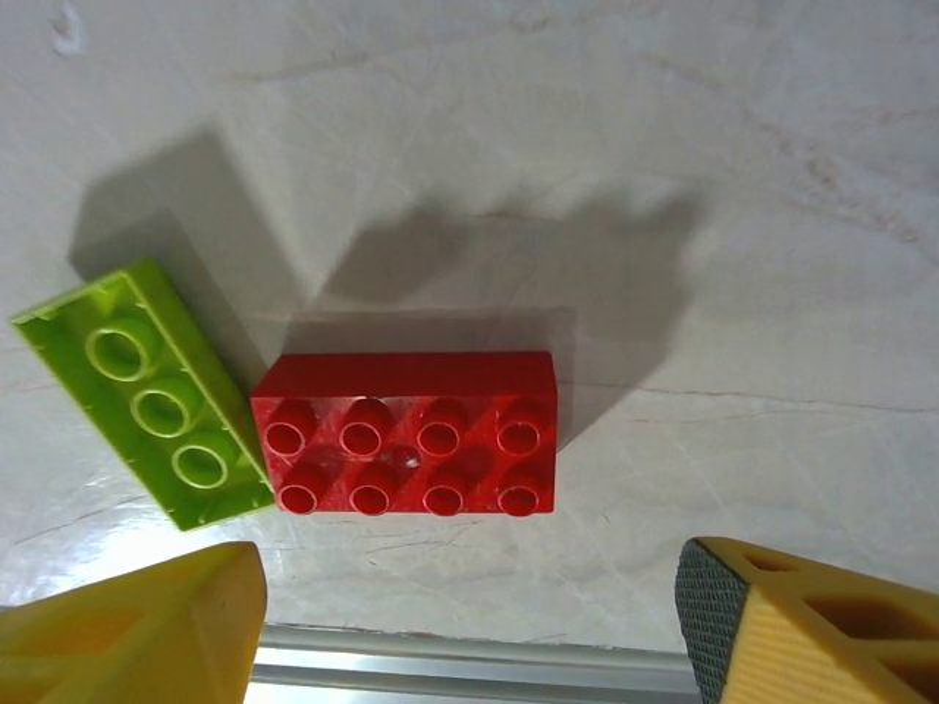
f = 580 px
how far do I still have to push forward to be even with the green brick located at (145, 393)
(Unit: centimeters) 4.3
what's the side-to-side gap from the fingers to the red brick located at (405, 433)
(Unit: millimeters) left 14
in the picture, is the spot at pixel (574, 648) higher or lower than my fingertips Lower
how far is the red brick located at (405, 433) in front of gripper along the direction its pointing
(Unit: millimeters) 34
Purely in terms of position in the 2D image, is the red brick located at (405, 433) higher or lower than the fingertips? Higher
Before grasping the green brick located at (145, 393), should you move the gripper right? No
